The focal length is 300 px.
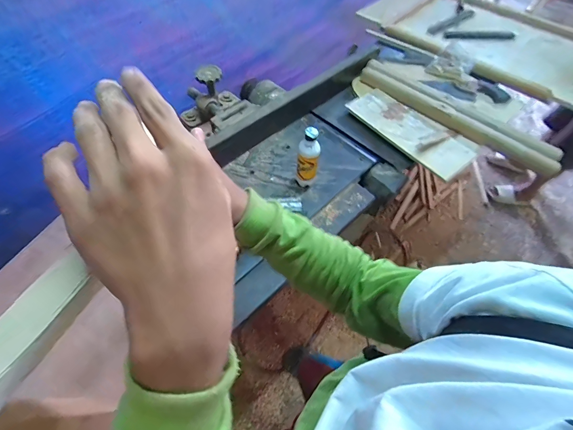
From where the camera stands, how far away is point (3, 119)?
0.643 metres

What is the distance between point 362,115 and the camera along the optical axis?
3.344 feet

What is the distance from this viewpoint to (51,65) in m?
0.686

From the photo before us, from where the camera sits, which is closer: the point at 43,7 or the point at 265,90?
the point at 43,7

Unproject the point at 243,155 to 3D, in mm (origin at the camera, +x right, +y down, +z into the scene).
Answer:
(-135, -186, 937)

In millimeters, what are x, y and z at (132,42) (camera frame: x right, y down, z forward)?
(-419, -468, 794)

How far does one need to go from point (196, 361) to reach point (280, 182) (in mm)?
736

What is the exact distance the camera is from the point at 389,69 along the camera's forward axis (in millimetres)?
1108

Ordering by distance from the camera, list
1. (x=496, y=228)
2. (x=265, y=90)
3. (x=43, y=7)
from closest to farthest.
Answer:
(x=43, y=7) < (x=265, y=90) < (x=496, y=228)

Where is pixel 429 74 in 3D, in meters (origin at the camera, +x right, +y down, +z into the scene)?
(0.530, -0.524, 1.129)

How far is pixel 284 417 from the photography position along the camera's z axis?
51.24 inches

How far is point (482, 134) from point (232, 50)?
90.0 cm

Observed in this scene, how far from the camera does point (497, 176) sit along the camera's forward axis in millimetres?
1910

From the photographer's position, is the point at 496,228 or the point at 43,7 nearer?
the point at 43,7

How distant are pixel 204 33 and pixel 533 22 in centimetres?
145.0

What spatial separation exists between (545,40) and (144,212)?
1.690 m

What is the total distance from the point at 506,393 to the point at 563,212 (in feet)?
7.564

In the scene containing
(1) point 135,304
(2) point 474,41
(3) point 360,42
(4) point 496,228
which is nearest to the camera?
(1) point 135,304

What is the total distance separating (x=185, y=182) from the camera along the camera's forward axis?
158 mm

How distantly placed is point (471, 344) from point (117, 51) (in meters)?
0.958

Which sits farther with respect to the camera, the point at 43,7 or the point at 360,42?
the point at 360,42

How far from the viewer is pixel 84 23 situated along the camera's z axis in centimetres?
70.3

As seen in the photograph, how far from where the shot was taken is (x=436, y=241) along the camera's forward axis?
1782 mm
